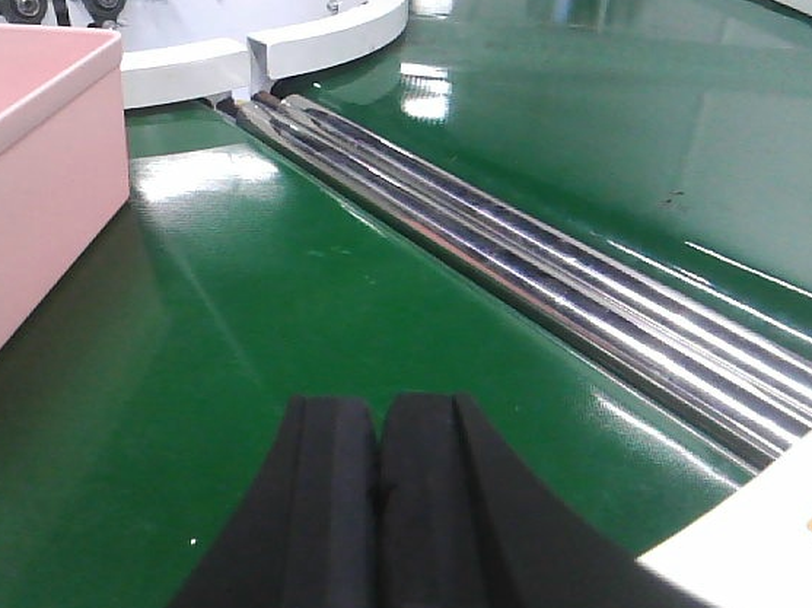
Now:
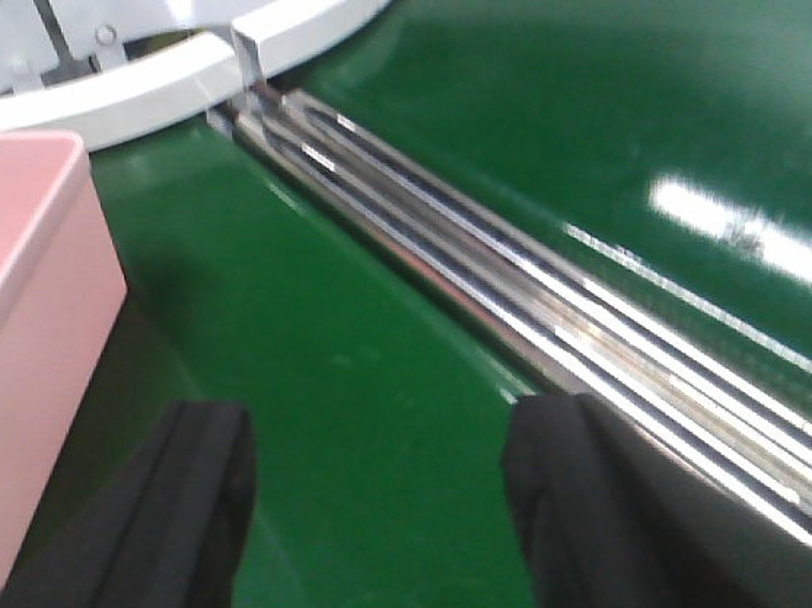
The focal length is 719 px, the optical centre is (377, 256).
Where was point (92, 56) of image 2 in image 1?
hidden
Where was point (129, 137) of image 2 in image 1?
[143, 109]
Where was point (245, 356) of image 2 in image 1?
[229, 247]
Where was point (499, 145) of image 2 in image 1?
[470, 140]
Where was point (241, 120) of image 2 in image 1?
[244, 109]
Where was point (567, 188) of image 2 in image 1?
[527, 170]
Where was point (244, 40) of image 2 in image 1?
[255, 45]
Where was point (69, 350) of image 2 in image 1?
[75, 203]
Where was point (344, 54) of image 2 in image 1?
[341, 79]
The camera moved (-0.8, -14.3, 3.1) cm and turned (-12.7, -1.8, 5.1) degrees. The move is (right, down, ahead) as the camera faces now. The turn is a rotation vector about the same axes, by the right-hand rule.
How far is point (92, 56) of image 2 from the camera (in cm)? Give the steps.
In image 1: hidden, so can't triangulate
Depth by eye: about 100.7 cm
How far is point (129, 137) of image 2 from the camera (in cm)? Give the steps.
In image 1: (143, 109)
Lens distortion: small
Without the rotation = (143, 109) rotated by (12.7, 1.8, -5.1) degrees = (132, -43)
Shift in y = -43 - 137 = -180 px
Pixels from centre = -43 - 256 = -299 px
Depth = (focal length * move down - pixels from centre * move ahead) / shift = (719 * (-14.3) - (-299) * 3.1) / (-180) = (-10281.7 - (-926.9)) / (-180) = -9354.8 / (-180) = 52.0 cm
